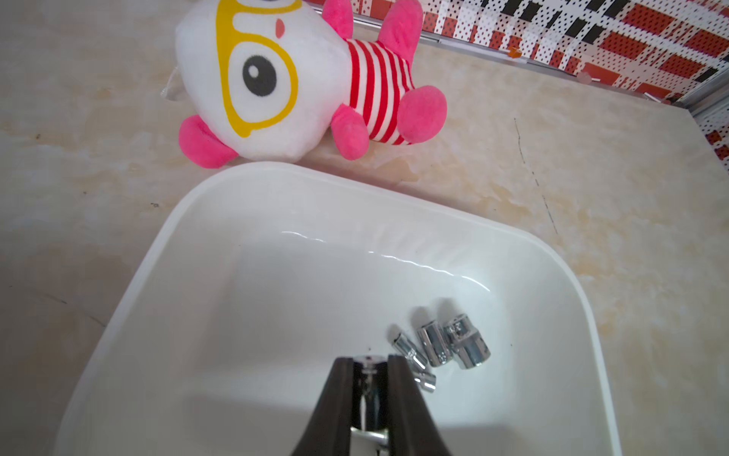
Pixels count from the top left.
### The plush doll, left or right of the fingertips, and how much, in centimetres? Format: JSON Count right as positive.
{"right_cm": -4.6}

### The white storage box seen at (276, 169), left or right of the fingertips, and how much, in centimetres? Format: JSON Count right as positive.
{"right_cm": -5.3}

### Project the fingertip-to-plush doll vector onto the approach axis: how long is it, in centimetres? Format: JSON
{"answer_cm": 13.3}

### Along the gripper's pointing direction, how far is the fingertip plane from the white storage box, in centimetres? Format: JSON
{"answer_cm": 8.5}

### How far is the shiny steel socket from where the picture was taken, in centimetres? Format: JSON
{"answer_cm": 7.9}

